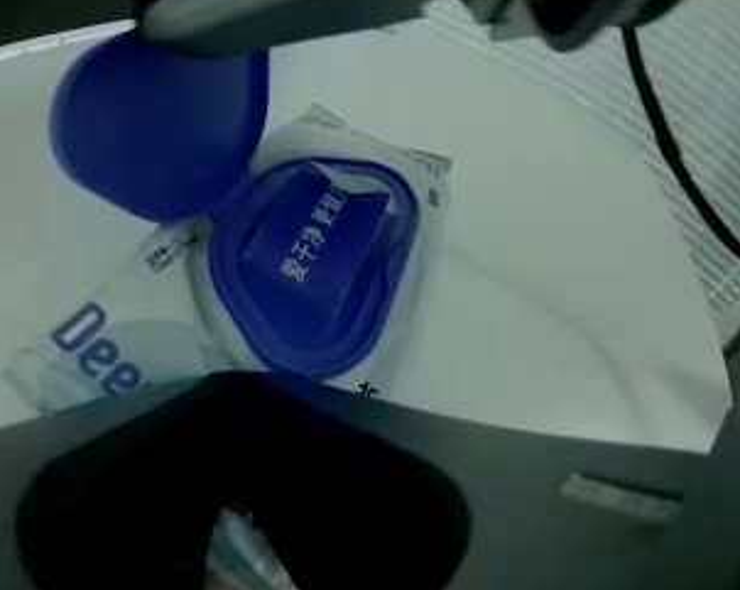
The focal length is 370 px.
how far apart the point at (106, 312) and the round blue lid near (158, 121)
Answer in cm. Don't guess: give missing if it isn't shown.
That's roughly 6.8 cm.
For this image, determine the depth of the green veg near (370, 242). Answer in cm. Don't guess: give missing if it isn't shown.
missing
